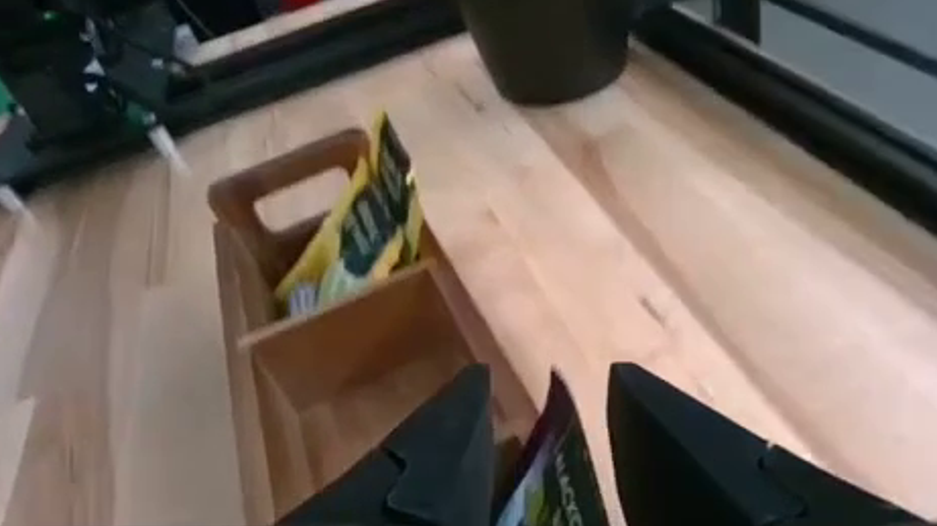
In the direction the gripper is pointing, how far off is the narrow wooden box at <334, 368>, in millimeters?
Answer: Around 112 millimeters forward.
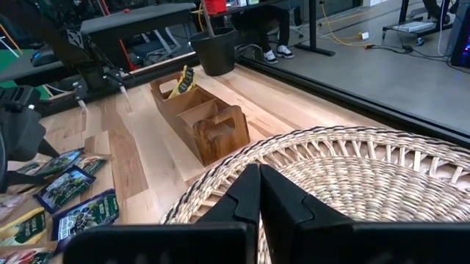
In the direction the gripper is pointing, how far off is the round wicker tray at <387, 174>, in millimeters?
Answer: Around 125 millimeters forward.
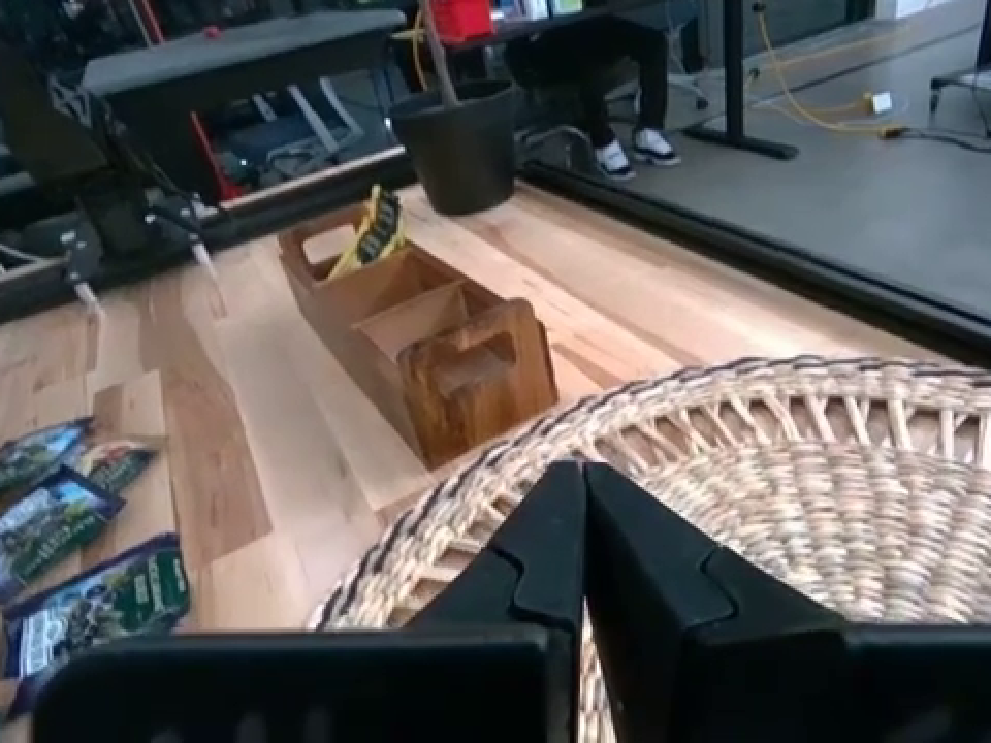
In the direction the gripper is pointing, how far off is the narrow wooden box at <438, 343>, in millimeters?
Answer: Around 195 millimeters forward.
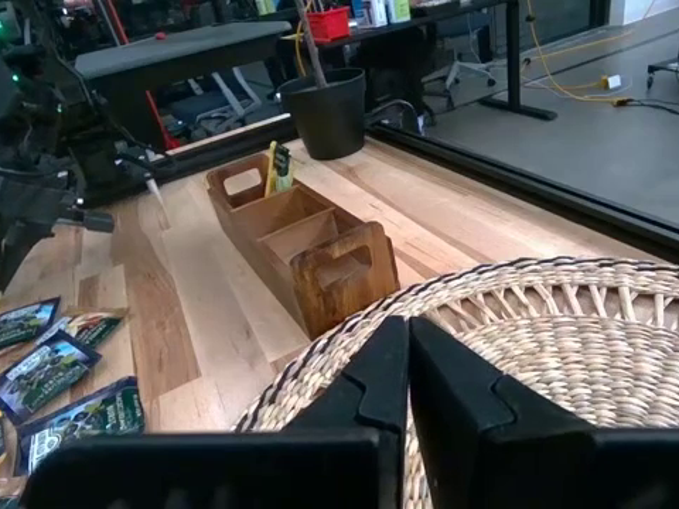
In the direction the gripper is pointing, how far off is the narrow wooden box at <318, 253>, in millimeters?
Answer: Around 198 millimeters forward.
